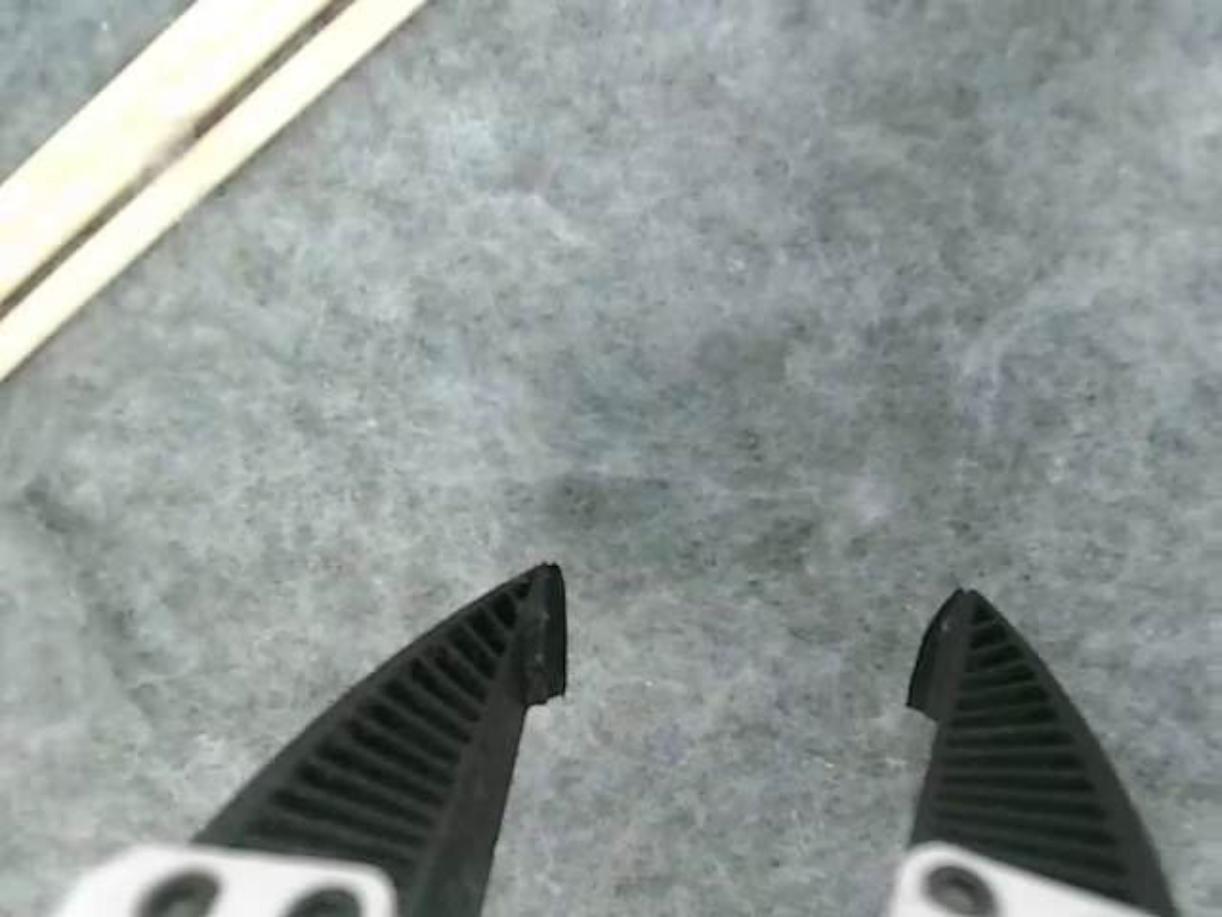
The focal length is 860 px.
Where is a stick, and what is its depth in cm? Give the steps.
Position in the image: (218, 42)
Opposite edges: (106, 88), (167, 153)
Size in pixels = sqrt((167 - 106)^2 + (153 - 88)^2) = 89 px
Actual size: about 1.3 cm
Depth = focal length * actual size / size in pixels = 860 * 1.3 / 89 = 12.6 cm
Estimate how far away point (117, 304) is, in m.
0.132
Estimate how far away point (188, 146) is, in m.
0.128
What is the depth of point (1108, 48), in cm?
12.5
